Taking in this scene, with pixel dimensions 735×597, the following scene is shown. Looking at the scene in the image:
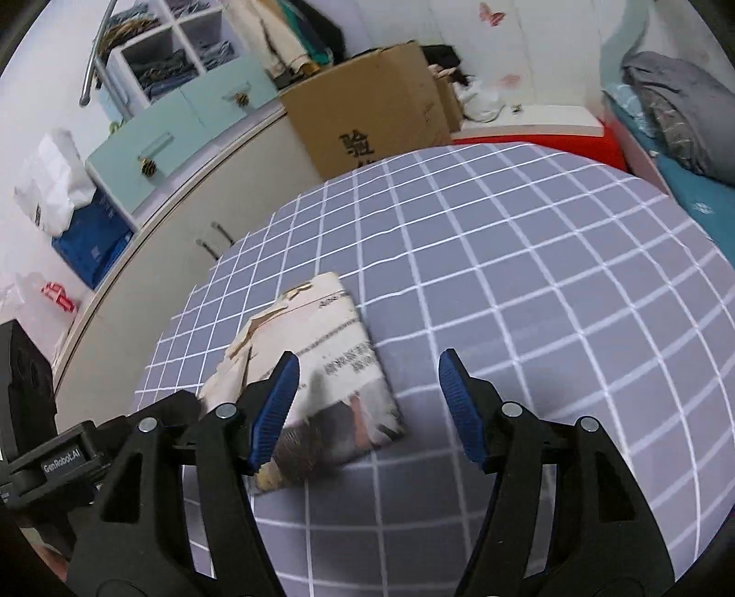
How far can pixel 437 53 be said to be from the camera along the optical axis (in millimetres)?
899

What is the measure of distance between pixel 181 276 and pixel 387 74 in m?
0.80

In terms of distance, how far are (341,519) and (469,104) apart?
1.33 m

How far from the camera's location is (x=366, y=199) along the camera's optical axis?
0.27 meters

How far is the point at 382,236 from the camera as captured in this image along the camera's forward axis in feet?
0.73

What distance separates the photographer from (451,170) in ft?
0.82

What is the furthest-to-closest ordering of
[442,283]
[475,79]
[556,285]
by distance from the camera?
1. [475,79]
2. [442,283]
3. [556,285]

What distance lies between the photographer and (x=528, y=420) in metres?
0.07

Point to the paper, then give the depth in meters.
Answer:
[322, 368], 0.140 meters

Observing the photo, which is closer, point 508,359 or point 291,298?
point 508,359

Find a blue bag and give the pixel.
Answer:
[93,239]

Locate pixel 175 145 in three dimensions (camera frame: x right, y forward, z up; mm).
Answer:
(-592, 637, 422)

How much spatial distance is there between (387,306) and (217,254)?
73.2 cm

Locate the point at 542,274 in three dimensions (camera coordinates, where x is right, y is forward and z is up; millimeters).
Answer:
(101, 143, 5)

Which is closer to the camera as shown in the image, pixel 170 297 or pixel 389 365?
pixel 389 365

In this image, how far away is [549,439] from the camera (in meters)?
0.06

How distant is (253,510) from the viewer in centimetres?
11.2

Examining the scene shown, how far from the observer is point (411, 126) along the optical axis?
74.9cm

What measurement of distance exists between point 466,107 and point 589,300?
121.5 cm
